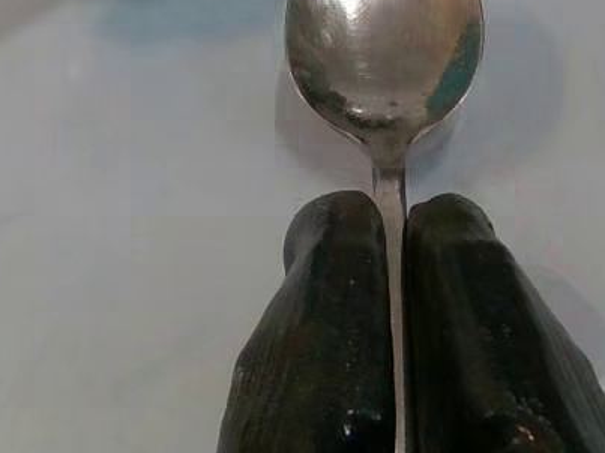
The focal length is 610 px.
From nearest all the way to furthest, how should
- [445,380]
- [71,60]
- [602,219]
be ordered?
[445,380] → [602,219] → [71,60]

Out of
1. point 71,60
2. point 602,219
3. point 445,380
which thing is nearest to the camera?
point 445,380

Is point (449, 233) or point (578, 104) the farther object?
point (578, 104)

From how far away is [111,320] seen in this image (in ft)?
0.395

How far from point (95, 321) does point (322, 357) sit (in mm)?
71

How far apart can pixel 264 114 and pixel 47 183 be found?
5.2 centimetres

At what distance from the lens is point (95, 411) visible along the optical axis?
0.112 metres

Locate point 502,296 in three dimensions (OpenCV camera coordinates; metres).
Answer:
(0.023, 0.008, 0.069)

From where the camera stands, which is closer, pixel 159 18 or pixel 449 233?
pixel 449 233

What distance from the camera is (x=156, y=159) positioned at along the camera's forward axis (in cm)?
13.8

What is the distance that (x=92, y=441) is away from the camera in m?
0.109

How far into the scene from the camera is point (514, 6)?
14.8 centimetres

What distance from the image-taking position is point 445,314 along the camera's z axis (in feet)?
0.227

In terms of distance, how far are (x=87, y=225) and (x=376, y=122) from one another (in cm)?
6.6

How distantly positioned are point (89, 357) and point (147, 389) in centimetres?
1.4

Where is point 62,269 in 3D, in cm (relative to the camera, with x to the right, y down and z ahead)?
(-5.0, 0.9, 12.8)

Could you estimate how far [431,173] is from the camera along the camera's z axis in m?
0.125

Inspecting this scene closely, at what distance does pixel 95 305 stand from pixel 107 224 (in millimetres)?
19

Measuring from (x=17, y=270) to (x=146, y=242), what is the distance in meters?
0.028

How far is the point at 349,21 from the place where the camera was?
0.121 metres

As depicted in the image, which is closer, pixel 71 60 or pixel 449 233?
pixel 449 233

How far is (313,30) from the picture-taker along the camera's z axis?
12.3cm

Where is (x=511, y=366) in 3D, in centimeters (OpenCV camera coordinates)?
(2.1, 1.4, 6.2)
